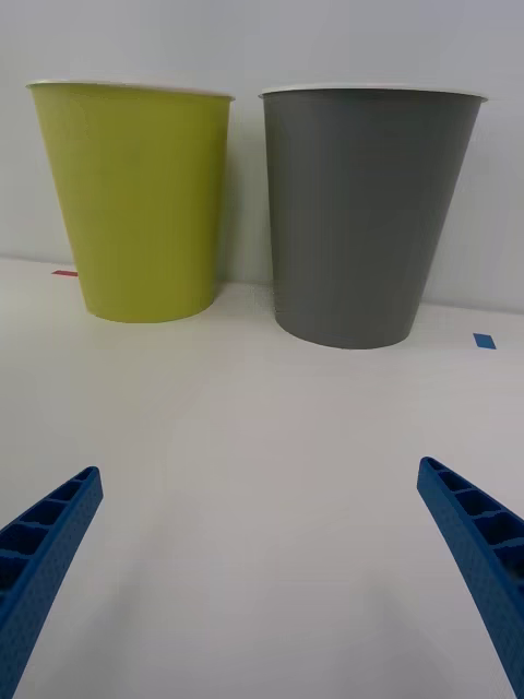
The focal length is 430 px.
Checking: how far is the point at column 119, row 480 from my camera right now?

0.262m

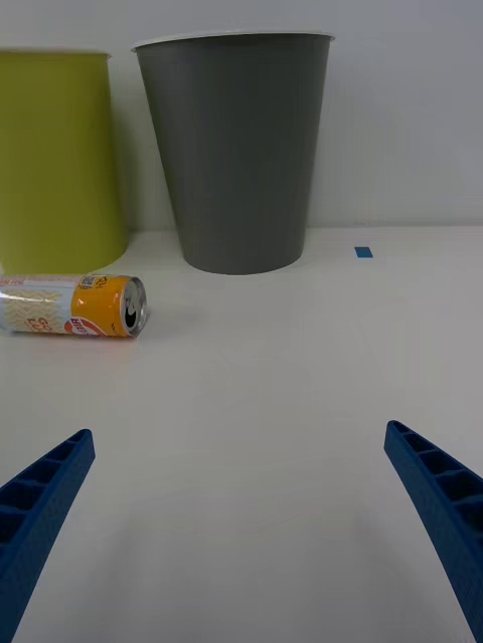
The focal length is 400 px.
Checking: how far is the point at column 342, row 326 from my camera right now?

0.354m

